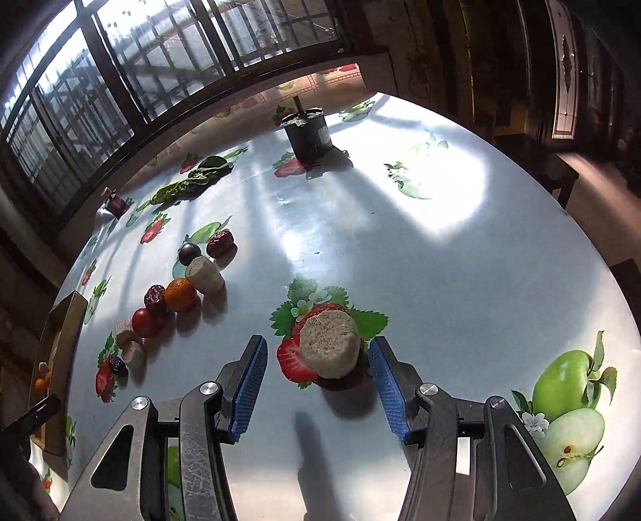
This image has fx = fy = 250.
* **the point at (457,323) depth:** 13.1 centimetres.
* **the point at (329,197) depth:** 24.4 centimetres.
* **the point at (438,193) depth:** 19.5 centimetres.
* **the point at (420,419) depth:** 6.5 centimetres.
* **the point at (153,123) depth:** 97.2 centimetres.
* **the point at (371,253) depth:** 18.4 centimetres.
